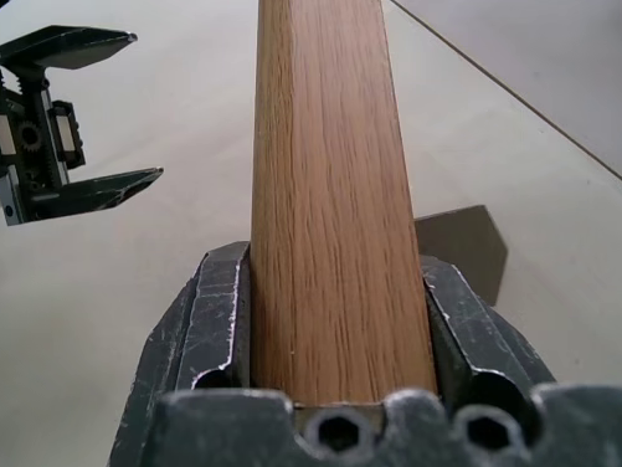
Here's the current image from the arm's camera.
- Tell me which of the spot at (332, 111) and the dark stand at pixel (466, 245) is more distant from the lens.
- The dark stand at pixel (466, 245) is deeper.
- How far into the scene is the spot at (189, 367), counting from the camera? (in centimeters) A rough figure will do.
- I'd estimate 6 cm.
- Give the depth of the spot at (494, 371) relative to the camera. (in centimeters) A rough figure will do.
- Approximately 6 cm.
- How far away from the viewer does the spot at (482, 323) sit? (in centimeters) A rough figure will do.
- It's roughly 7 cm from the lens.
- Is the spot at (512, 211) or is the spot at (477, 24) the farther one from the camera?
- The spot at (477, 24) is further.
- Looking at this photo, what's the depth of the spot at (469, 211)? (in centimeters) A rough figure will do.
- Looks like 24 cm.
